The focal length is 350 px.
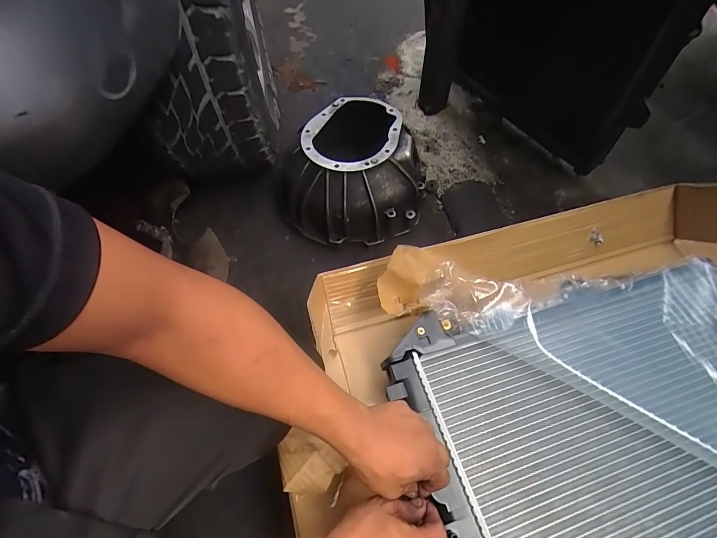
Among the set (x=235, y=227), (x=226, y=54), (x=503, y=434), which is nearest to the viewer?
(x=503, y=434)

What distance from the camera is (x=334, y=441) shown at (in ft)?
1.07

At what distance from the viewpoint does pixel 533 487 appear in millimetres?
421

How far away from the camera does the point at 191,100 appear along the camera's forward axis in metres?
0.58

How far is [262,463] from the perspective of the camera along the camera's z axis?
0.59 metres

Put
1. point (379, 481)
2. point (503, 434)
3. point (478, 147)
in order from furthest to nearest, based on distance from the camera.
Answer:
1. point (478, 147)
2. point (503, 434)
3. point (379, 481)

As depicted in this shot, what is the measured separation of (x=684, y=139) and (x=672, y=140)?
0.186ft

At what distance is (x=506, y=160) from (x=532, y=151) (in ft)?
0.30

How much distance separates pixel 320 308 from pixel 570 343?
38.1 cm

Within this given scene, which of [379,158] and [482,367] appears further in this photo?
[379,158]

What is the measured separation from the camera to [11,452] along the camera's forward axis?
0.906 feet

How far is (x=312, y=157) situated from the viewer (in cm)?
78.1

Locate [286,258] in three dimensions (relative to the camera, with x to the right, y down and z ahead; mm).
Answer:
(-181, -26, 862)

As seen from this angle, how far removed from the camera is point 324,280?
21.10 inches

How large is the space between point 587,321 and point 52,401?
2.223 feet

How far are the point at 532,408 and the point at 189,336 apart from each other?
442 mm

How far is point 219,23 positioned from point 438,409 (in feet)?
2.08

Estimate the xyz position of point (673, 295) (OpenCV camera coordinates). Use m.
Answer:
(0.509, 0.043, 0.558)

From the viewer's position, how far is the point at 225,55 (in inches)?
21.04

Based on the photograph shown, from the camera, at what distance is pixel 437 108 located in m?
1.04

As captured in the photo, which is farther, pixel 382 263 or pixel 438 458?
pixel 382 263

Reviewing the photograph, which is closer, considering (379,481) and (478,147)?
(379,481)

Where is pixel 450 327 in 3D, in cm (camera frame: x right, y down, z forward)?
(15.0, 9.5, 56.0)
